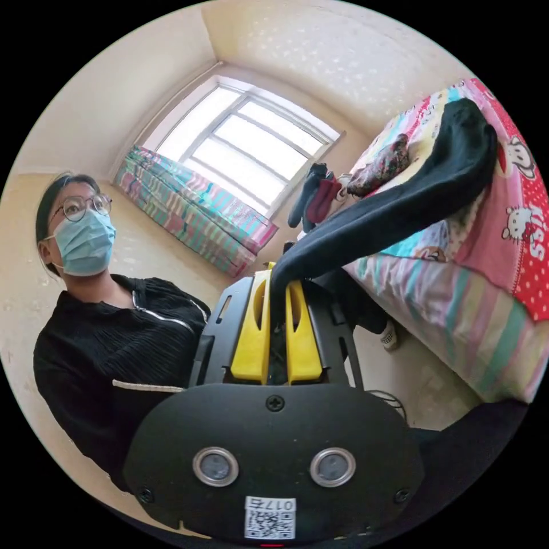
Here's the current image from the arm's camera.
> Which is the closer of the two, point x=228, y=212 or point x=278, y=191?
Point x=228, y=212
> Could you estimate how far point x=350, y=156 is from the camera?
1.35 m
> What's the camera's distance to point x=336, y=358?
0.06 m
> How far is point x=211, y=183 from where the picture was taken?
1.35 m
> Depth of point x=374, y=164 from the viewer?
0.49 m
